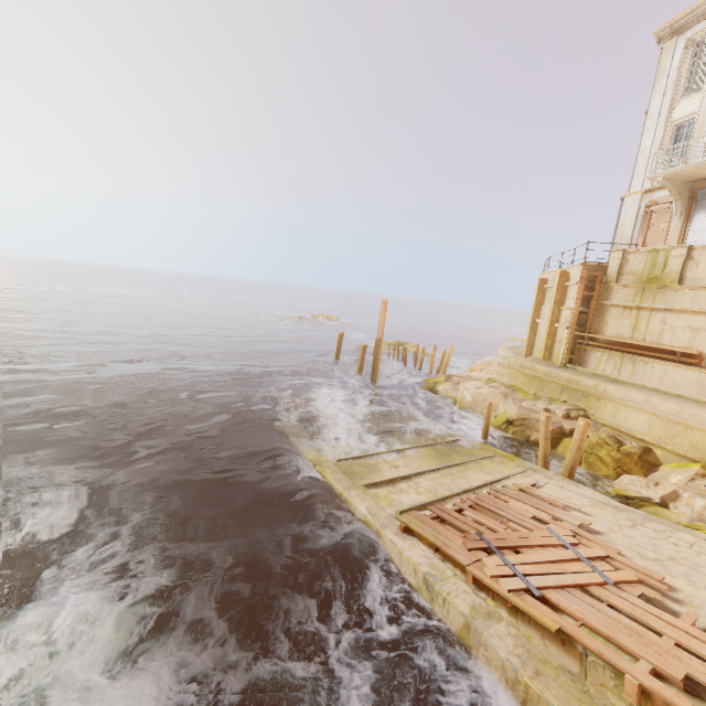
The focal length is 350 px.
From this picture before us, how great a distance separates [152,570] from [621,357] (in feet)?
60.4

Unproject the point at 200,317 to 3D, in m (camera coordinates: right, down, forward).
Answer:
(-22.74, -5.34, 52.53)

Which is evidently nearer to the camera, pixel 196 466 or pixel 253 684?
pixel 253 684

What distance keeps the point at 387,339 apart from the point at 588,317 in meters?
33.8

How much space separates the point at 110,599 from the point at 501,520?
8.48 m

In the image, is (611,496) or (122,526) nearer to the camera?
(122,526)

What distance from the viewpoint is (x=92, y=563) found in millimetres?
7500

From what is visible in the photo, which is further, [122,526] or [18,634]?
[122,526]

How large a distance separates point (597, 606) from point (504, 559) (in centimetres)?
148

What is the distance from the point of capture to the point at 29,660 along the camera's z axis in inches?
209

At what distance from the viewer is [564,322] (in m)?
18.0

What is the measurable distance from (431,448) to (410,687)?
800 centimetres

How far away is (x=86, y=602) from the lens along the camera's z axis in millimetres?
6621

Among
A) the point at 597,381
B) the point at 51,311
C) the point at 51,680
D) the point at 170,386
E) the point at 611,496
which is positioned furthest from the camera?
the point at 51,311

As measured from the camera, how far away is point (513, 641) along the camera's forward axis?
18.3ft

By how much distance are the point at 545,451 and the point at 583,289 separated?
886 centimetres

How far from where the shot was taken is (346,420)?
1577 centimetres

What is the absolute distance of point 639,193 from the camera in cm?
1986

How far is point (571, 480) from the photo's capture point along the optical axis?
1166cm

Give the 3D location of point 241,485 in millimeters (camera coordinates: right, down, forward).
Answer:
(-3588, 4260, 11312)

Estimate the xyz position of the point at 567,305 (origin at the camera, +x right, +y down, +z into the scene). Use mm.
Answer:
(11036, -2468, 18156)

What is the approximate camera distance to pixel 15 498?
966 cm

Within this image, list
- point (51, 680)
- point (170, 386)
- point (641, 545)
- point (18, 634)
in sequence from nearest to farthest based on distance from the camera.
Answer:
point (51, 680), point (18, 634), point (641, 545), point (170, 386)
